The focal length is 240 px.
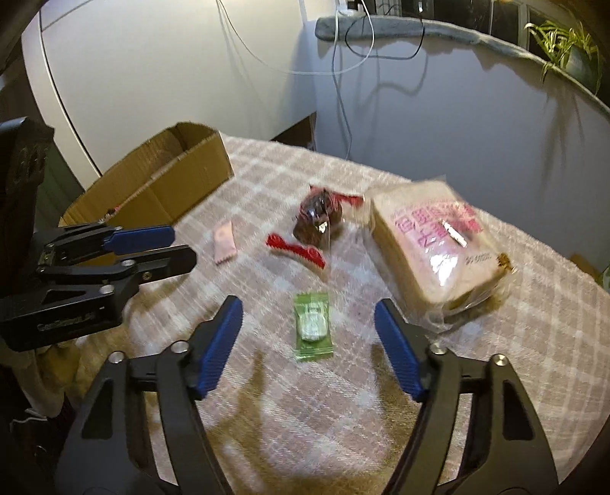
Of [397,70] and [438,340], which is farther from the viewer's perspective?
[397,70]

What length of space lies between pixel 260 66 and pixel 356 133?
357 mm

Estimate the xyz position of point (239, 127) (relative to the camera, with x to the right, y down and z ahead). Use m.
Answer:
(-0.157, -0.271, 0.501)

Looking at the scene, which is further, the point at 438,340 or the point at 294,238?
the point at 294,238

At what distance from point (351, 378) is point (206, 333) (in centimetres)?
9.8

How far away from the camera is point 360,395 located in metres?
0.120

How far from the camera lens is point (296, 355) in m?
0.142

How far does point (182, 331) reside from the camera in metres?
0.160

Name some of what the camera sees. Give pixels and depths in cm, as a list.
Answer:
- small green candy packet (312,323): 15.1 cm

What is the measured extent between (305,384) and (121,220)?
0.728 ft

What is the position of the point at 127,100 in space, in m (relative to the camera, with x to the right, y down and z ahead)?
(-0.307, -0.242, 0.261)

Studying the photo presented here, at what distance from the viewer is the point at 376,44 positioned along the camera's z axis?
40.8 cm

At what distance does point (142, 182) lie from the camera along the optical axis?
31.2cm

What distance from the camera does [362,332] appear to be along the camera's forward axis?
0.147 metres

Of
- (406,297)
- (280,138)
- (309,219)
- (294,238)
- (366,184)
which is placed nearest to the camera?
(406,297)

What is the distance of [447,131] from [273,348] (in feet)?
2.001

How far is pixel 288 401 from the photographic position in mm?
124

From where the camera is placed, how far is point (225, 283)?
18.5cm
